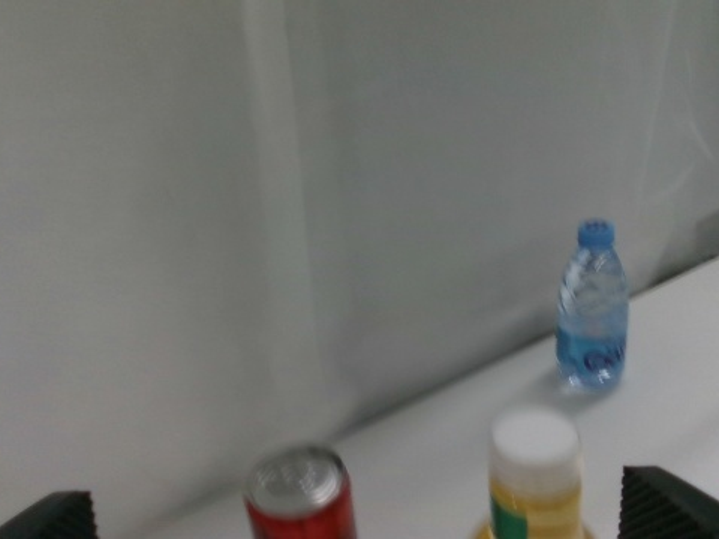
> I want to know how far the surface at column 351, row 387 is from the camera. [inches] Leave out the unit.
23.4
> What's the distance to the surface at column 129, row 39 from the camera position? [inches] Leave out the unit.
15.4
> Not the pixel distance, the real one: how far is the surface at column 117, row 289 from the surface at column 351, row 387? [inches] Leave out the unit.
8.9
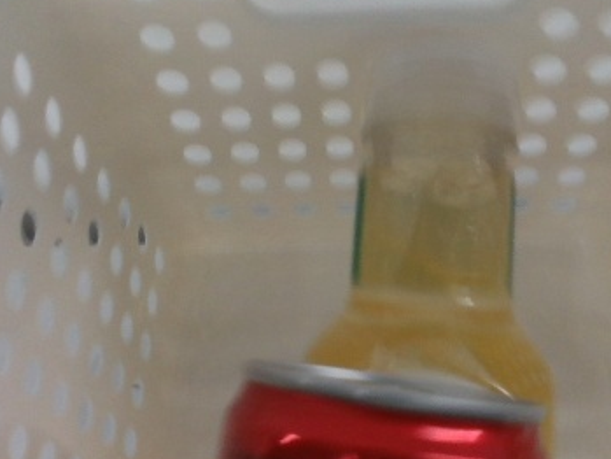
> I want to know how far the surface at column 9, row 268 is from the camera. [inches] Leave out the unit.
7.6
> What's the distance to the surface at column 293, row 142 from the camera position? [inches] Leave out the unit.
9.7
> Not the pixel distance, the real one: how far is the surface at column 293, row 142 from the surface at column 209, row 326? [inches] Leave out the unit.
2.7
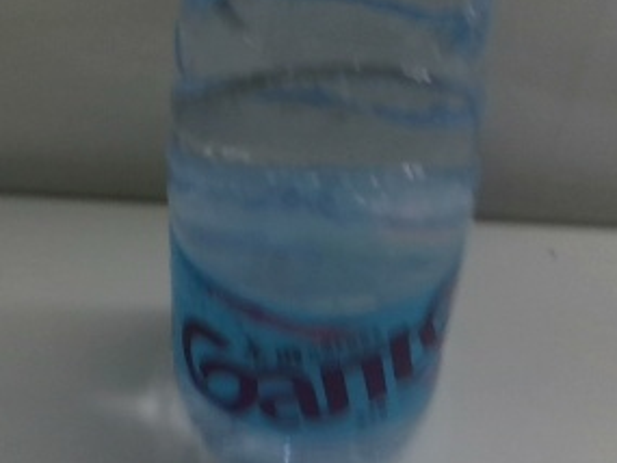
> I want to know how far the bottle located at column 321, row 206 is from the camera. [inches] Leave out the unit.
7.1
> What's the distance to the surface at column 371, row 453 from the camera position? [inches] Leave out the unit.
8.7
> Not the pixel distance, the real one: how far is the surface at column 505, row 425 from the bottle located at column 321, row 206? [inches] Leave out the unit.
3.7
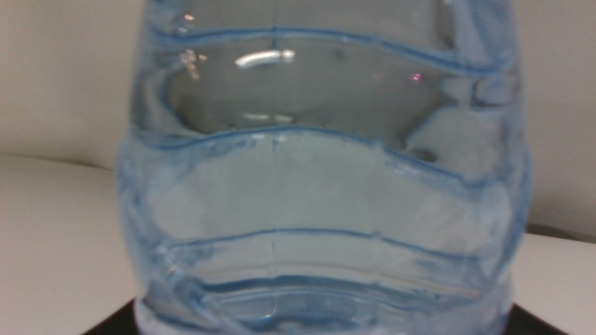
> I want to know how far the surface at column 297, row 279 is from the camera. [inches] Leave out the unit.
9.1
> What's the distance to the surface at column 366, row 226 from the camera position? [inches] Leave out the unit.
10.9
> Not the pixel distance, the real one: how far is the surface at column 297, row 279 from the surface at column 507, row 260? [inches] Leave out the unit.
6.2
